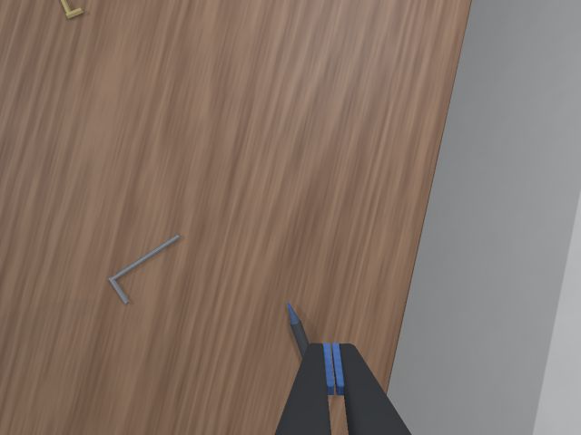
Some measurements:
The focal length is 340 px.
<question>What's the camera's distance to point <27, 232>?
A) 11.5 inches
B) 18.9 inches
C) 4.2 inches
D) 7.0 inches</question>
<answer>A</answer>
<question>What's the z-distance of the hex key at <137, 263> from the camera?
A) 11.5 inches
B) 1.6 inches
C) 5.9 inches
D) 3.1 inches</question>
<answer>A</answer>
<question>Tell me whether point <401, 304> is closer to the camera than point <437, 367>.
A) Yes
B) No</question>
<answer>A</answer>
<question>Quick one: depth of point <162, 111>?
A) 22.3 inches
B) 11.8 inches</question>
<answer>B</answer>
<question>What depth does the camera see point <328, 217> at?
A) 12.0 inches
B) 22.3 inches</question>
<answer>A</answer>
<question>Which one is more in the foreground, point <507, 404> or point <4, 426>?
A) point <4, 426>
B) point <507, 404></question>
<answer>A</answer>
